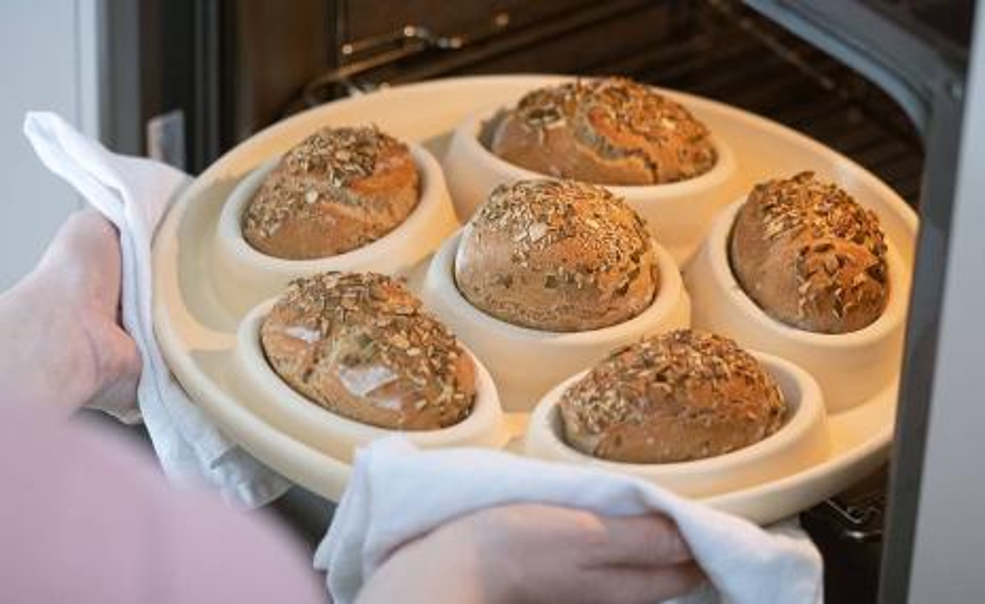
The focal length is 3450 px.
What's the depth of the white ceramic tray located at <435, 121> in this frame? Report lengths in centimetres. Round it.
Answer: approx. 175 centimetres
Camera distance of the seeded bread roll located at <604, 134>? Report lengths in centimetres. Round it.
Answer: approx. 164 centimetres
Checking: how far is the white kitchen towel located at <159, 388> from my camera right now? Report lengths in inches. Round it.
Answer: approx. 62 inches
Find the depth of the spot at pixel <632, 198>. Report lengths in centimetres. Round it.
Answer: approx. 163 centimetres
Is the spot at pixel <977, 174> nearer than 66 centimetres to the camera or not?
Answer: no
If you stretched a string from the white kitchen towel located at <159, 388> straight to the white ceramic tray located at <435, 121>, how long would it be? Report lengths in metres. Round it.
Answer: approx. 0.24 metres
